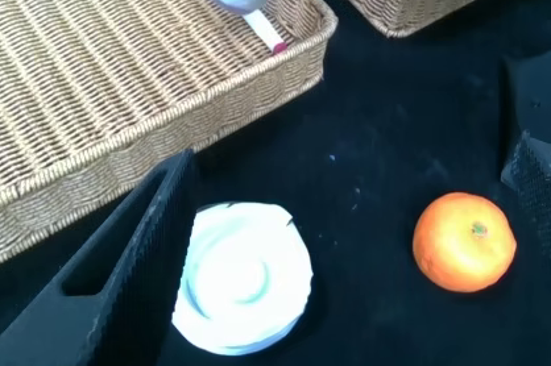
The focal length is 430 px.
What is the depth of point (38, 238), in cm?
30.5
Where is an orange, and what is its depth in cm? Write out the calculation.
Position in the image: (464, 242)
Edges: (417, 220), (509, 266)
Apparent span = √((509 − 417)² + (266 − 220)²) = 103 px
Real span ≈ 7.3 cm
Distance = focal length × real span ÷ apparent span = 430 × 7.3 ÷ 103 = 30.5 cm
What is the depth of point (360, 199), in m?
0.361
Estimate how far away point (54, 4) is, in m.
0.392
